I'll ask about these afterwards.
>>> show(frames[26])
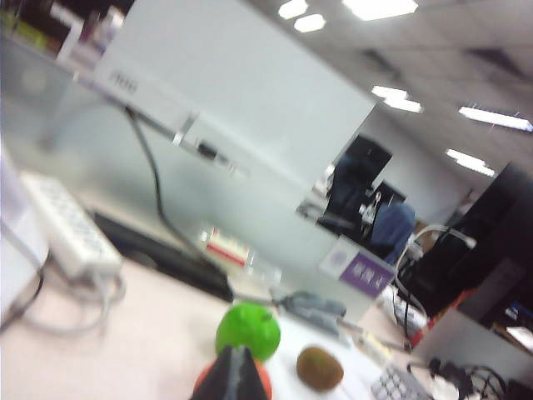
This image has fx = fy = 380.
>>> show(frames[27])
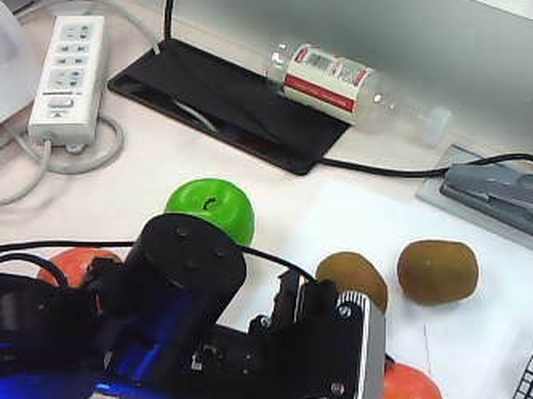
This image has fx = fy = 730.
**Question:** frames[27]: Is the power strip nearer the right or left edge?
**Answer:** Left.

